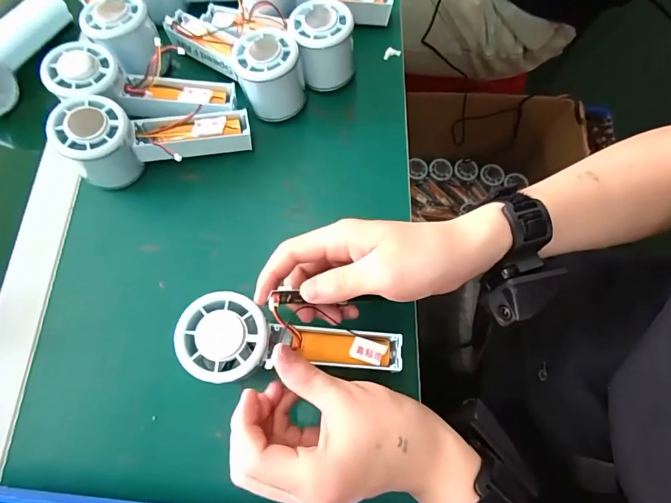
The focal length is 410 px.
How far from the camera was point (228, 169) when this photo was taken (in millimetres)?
371

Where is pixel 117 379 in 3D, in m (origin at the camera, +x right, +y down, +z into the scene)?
(-0.165, 0.097, 0.306)

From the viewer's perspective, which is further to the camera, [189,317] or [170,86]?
[170,86]

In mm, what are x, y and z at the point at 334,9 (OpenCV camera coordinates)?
(-1, -215, 359)

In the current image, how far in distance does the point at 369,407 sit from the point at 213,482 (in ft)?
0.431

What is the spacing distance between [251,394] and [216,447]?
82 millimetres

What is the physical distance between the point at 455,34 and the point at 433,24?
0.152 feet

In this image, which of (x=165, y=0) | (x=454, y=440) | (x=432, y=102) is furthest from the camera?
(x=432, y=102)

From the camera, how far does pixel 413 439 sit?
23.8 centimetres

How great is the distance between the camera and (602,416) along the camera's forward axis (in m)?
0.290

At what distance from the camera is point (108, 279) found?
0.331m

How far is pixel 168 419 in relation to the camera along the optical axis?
30.0 cm

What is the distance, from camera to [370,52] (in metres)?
0.423

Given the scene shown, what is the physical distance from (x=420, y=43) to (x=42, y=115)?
1.763ft

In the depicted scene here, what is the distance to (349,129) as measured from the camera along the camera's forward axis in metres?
0.385

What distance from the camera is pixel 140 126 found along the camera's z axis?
34.3cm

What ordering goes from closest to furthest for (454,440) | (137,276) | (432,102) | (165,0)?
1. (454,440)
2. (137,276)
3. (165,0)
4. (432,102)

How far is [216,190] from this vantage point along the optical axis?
365mm

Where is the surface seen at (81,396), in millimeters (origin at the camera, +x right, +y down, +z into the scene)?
(-187, 107, 298)

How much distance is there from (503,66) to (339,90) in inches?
18.22

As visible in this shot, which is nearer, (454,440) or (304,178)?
(454,440)

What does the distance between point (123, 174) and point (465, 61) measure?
0.598 meters

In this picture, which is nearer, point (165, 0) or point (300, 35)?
point (300, 35)
